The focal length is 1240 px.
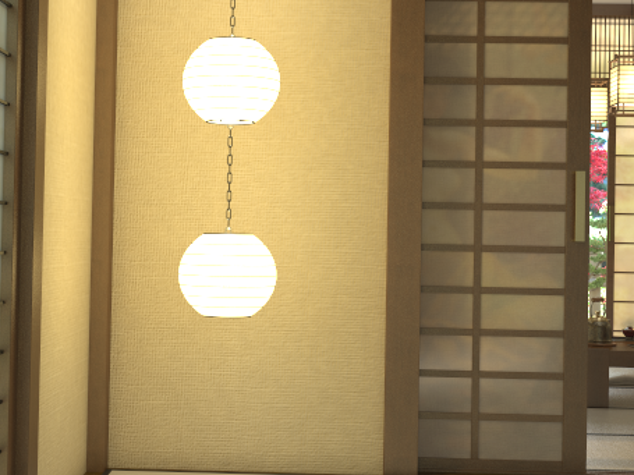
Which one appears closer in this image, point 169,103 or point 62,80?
point 62,80

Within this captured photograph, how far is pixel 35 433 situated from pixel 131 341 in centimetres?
133

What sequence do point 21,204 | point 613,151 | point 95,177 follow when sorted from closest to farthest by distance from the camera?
point 21,204 < point 95,177 < point 613,151

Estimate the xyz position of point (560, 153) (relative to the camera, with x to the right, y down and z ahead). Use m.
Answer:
(1.05, -0.36, 5.36)

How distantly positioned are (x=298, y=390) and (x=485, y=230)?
3.47ft

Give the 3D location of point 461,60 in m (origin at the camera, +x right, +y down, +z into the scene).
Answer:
(0.62, -0.77, 5.35)

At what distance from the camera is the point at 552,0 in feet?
17.6

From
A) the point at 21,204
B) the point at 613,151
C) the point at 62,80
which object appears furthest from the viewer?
the point at 613,151

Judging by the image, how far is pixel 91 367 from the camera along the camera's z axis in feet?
16.8

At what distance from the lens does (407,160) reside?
5175 mm

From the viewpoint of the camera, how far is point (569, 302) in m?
5.35

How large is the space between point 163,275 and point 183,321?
0.21 meters

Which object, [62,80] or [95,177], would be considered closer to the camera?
[62,80]

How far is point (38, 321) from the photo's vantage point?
3904 mm

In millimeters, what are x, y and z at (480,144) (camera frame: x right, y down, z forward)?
(700, -403, 5349)

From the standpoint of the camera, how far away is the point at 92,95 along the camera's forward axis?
5.07m

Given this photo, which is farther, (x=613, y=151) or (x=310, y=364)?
(x=613, y=151)

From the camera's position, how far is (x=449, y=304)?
5357 millimetres

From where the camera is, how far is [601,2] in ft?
34.3

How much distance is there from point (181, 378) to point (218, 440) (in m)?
0.30

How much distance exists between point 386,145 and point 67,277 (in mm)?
1473

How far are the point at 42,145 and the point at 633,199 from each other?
7686mm

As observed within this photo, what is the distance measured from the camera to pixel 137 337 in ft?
17.1
